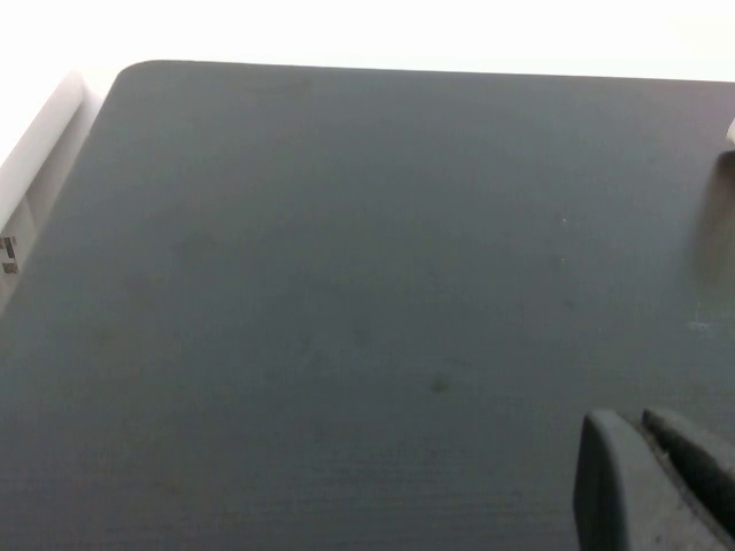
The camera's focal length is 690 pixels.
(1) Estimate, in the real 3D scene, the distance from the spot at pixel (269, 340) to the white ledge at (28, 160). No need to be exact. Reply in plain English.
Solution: A straight line from the spot at pixel (269, 340) to the white ledge at (28, 160) would be 11 in long.
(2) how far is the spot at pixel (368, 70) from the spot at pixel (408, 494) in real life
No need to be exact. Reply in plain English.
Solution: As the crow flies, the spot at pixel (408, 494) to the spot at pixel (368, 70) is 15 in.
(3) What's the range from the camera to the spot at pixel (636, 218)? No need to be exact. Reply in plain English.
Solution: The distance between the lens and the spot at pixel (636, 218) is 17 in.
